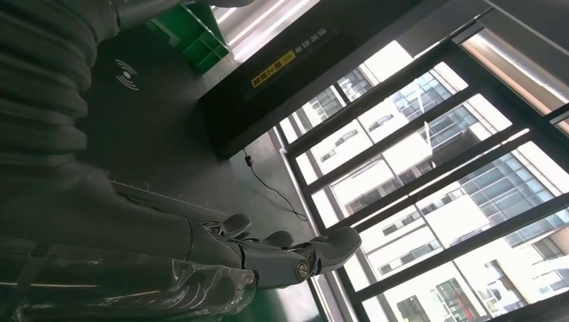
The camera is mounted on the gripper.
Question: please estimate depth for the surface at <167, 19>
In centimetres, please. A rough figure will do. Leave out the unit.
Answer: 57

